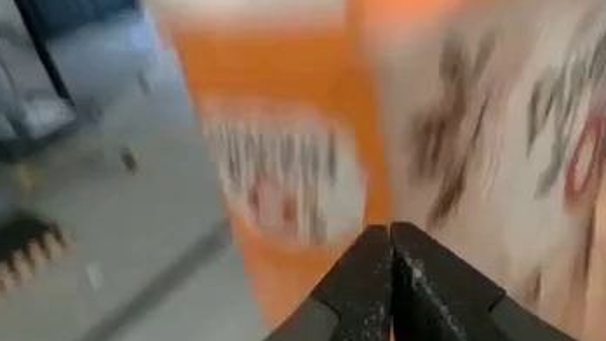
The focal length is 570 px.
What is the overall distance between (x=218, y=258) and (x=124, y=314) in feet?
1.064

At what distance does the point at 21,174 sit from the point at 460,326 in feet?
9.453

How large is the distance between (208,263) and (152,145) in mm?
973

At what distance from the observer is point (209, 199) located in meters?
2.170

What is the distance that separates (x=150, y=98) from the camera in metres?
3.123

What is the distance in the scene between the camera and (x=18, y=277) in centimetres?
198.8

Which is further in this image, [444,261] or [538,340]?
[444,261]

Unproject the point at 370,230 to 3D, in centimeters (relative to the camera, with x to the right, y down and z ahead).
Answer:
(1.2, 1.1, 10.2)

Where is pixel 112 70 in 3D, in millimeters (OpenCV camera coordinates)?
(-1212, -642, 3631)

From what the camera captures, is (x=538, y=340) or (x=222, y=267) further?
(x=222, y=267)

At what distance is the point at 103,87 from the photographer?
3416 millimetres

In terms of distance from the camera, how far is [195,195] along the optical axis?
7.225ft

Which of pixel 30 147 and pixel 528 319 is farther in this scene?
pixel 30 147

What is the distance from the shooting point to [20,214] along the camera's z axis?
2.351 m

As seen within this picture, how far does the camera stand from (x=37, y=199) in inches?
95.31

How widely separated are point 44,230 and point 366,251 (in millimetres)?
2355

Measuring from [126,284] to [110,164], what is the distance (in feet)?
2.878

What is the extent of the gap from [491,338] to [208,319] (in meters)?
1.658

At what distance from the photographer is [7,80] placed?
280.2 cm

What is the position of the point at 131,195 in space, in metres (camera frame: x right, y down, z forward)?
(-0.683, 0.099, 2.298)

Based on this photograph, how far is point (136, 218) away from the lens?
2.157 metres

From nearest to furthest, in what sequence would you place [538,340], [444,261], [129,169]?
1. [538,340]
2. [444,261]
3. [129,169]

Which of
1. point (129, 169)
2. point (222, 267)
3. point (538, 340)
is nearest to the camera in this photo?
point (538, 340)
